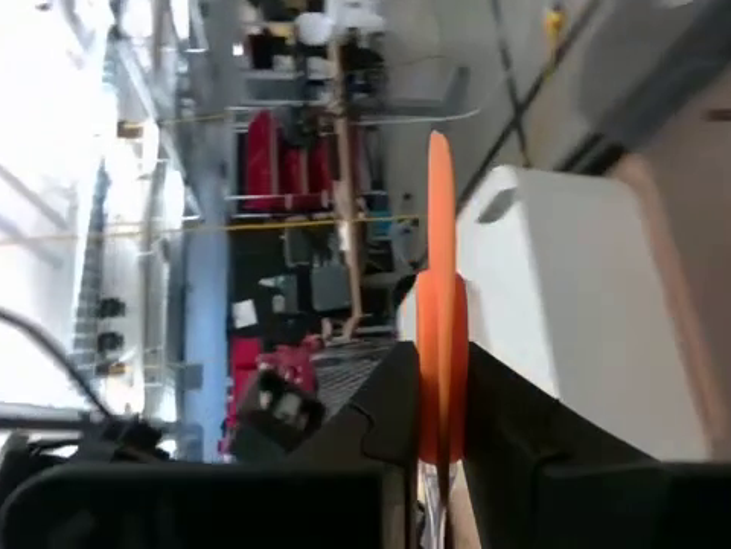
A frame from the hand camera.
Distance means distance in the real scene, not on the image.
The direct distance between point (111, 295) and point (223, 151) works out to 1.60 metres.
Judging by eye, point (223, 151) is 4.63 metres from the camera.
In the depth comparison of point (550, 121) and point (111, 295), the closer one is point (550, 121).
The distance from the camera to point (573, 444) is 0.06 metres.
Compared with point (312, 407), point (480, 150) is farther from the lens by 2.21 metres.
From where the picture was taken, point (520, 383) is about 0.08 metres away.
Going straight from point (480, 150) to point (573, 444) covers 2.63 metres.
